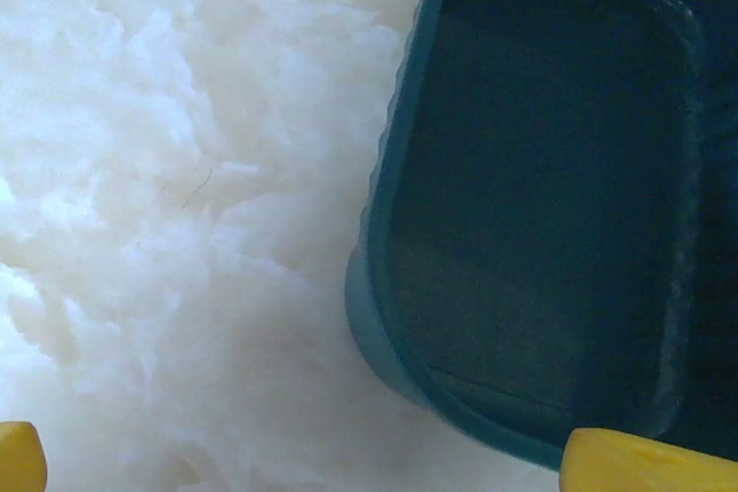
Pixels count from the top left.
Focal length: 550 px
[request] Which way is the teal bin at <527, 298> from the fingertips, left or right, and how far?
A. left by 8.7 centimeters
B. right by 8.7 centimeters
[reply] B
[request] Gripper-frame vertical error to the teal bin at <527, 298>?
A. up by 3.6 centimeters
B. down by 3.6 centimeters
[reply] B
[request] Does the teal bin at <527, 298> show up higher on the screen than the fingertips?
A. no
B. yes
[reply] B
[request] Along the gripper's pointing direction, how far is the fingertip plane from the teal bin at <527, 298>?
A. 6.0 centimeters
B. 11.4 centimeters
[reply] B
